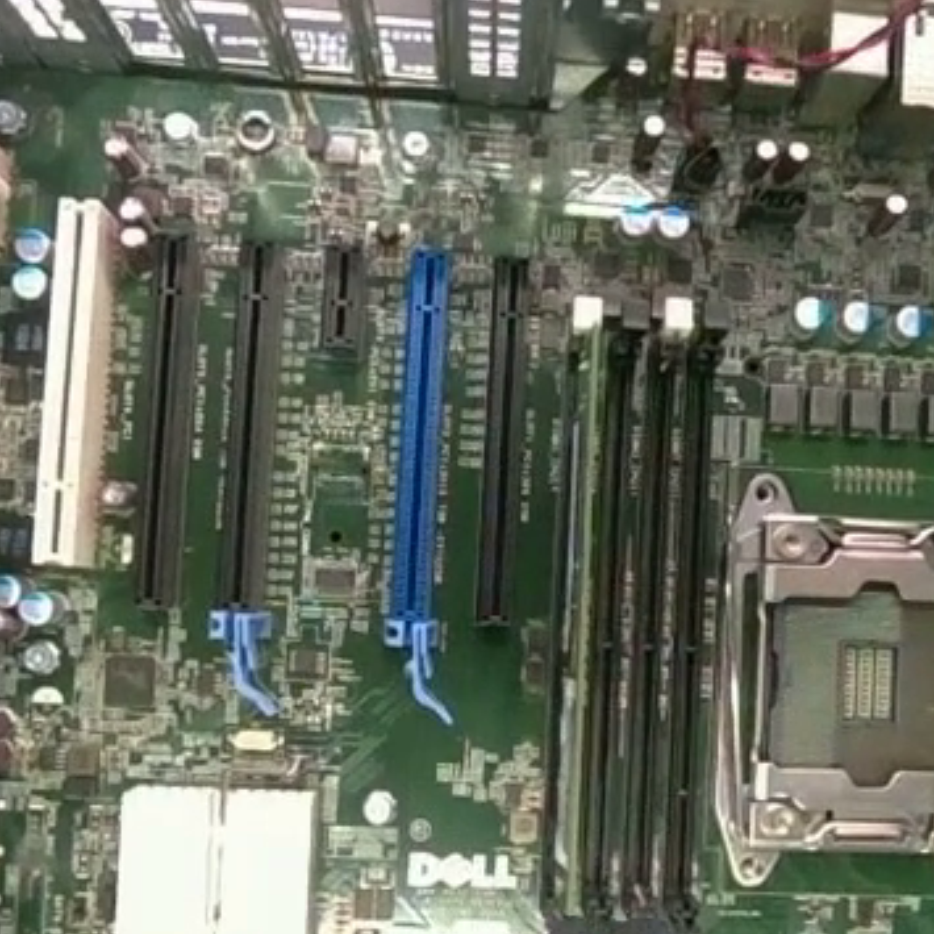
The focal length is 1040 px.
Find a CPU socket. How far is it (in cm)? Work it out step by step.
Position in the image: (869, 730)
Edge pixels: (871, 850), (875, 518)
Size in the image = √((875 - 871)² + (850 - 518)²) = 332 px
Physical size ≈ 8.4 cm
Depth = focal length × physical size / size in the image = 1040 × 8.4 / 332 = 26.3 cm
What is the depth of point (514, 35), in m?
0.236
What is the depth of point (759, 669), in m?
0.262
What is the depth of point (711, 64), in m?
0.256
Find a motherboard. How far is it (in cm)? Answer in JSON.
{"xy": [582, 511], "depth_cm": 23.4}
